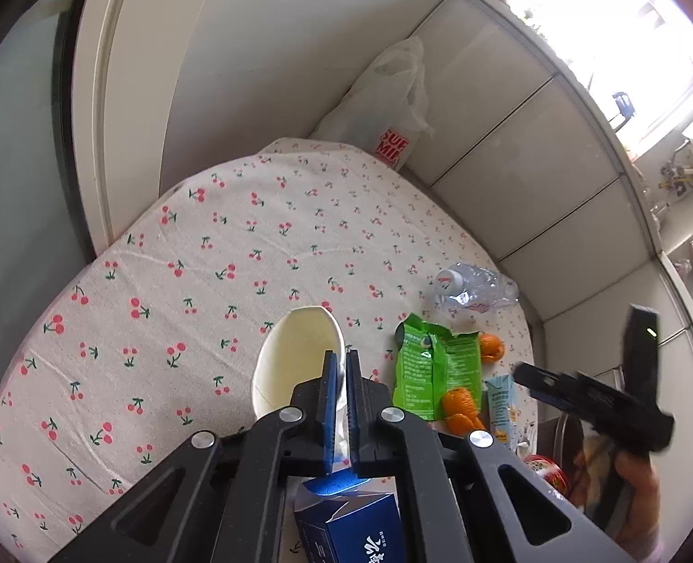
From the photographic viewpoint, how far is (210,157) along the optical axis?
42.4 cm

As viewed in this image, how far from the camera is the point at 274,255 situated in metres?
0.239

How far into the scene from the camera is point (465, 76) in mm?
628

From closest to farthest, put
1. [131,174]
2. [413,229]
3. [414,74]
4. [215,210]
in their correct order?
[131,174]
[215,210]
[413,229]
[414,74]

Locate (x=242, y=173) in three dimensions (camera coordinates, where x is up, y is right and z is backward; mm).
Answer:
(106, -100, -248)

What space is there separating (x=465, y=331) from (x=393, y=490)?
0.222 metres

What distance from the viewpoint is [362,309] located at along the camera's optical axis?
0.264m

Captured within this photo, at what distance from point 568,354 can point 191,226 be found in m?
1.208

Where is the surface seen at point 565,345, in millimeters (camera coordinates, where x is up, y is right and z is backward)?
(-245, 882, -858)

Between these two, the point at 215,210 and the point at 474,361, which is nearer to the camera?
the point at 215,210

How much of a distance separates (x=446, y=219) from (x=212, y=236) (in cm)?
38.9

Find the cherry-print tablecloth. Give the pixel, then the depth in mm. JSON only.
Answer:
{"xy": [164, 272], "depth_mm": 175}

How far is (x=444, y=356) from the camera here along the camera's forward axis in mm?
286

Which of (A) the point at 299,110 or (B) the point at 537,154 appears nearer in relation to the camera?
(A) the point at 299,110

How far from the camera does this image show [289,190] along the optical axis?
0.957ft

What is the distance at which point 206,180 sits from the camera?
0.212m

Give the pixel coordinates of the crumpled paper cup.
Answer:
(297, 354)

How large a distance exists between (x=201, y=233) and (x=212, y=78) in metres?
0.245

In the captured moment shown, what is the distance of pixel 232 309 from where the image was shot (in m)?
0.196
